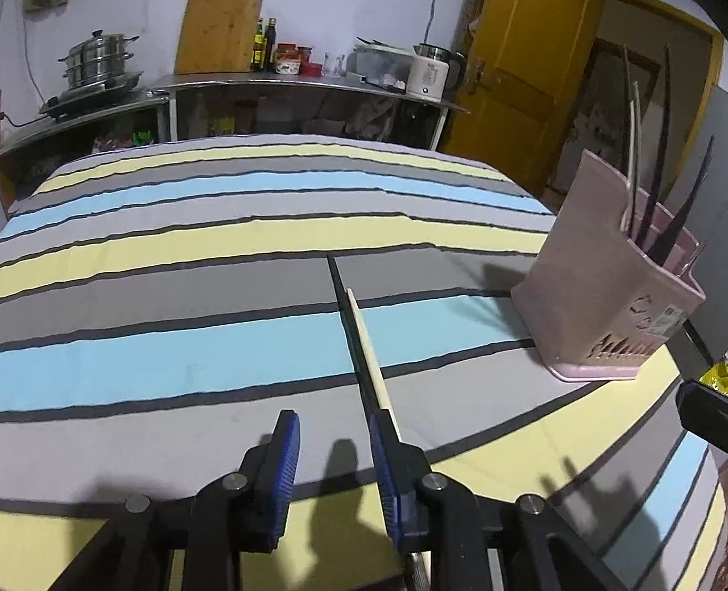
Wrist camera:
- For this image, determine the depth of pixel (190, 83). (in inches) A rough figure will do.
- 30 in
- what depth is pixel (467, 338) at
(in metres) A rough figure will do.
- 0.21 m
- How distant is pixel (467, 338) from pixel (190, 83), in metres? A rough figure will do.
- 1.08 m
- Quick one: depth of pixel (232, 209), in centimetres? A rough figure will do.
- 26 cm
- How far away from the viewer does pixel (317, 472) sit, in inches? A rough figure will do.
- 5 in
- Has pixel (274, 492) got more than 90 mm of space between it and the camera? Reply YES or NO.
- NO
